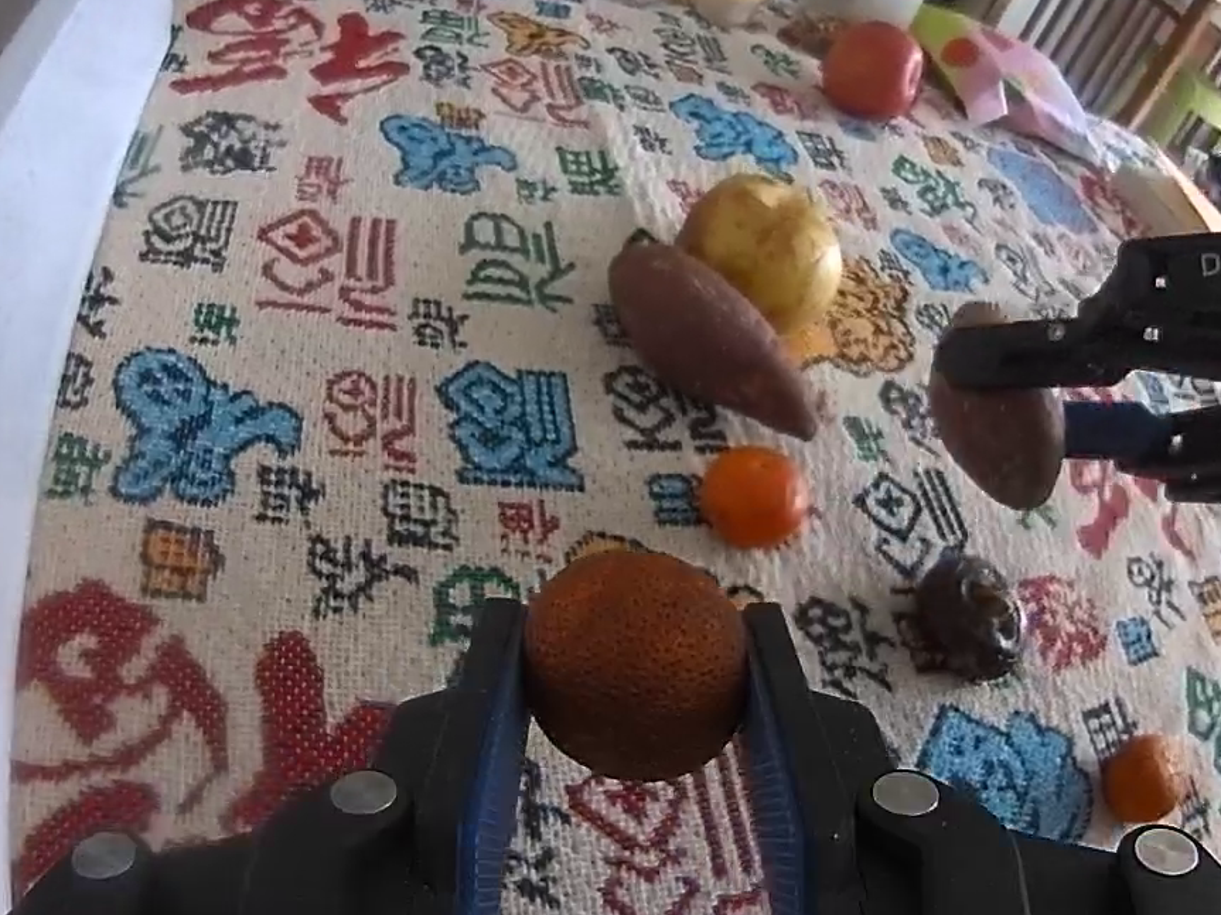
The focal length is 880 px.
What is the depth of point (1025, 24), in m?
2.243
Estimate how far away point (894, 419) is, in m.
0.348
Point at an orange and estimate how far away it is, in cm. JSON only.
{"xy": [750, 491], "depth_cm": 26.7}
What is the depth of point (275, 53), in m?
0.386
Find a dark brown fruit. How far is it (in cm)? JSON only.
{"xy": [633, 638], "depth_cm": 10.6}
